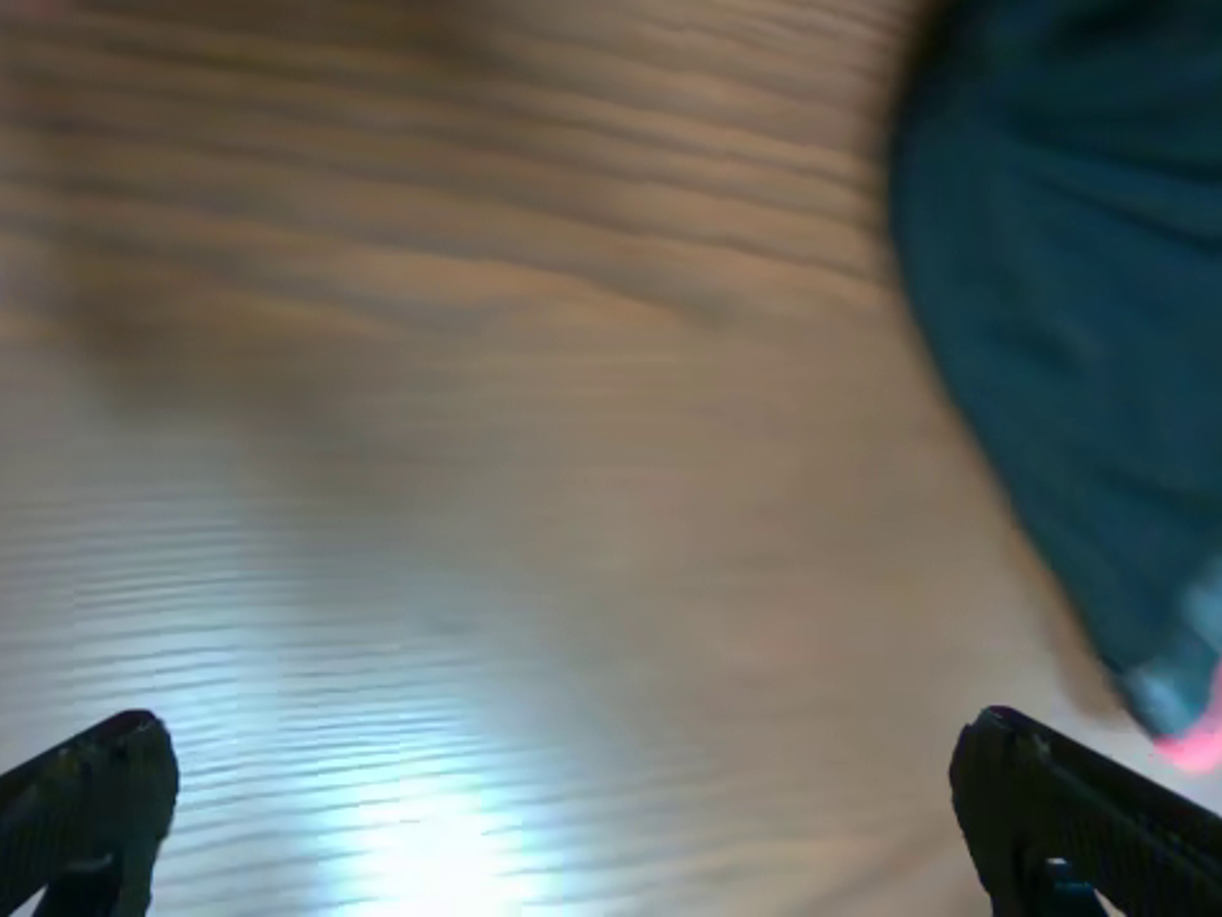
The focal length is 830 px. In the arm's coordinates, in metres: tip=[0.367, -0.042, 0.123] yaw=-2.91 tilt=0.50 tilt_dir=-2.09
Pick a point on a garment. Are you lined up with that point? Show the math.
Garment: at (1136, 136)
Going straight down, the gripper lands at: (389, 541)
Error right in the picture ≈ 0.257 m
Error up in the picture ≈ 0.130 m
Picture right, in the arm's axes = (cos(yaw), sin(yaw)) = (cos(-2.91), sin(-2.91)) = (-0.973, -0.230)
Picture up, in the arm's axes = (-sin(yaw), cos(yaw)) = (0.230, -0.973)
Move = error right × picture right + error up × picture up = 0.257 × (-0.973, -0.230) + 0.130 × (0.230, -0.973) = (-0.220, -0.186) m
Target = tip + move = (0.367, -0.042) + (-0.220, -0.186) = (0.147, -0.228) m
Length of the move = √((-0.220)² + (-0.186)²) = 0.288 m
Lined up (within 0.02 m)? 0.288 ≥ 0.02, so no
